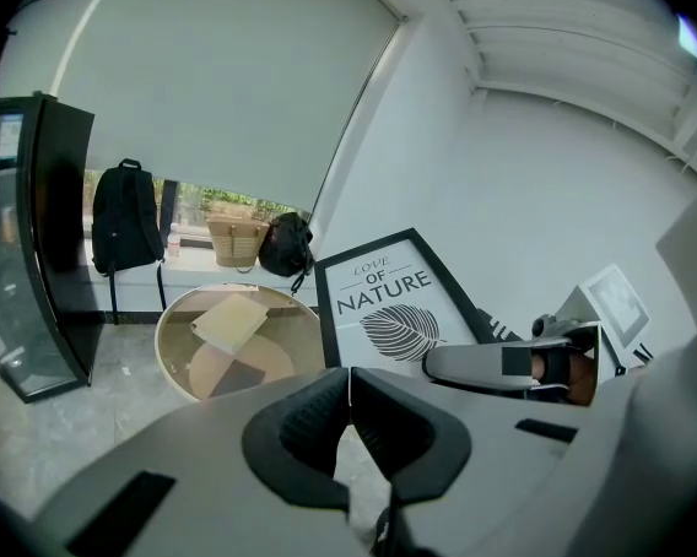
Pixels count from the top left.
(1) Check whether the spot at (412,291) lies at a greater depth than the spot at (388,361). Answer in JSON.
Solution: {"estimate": true}
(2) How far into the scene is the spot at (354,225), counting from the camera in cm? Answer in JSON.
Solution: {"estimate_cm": 136}
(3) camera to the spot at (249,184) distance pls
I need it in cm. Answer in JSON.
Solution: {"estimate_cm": 99}
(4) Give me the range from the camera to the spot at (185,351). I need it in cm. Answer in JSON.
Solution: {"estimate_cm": 54}
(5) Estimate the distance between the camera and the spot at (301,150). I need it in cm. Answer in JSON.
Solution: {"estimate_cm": 106}
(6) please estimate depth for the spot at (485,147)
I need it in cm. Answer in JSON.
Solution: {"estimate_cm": 133}
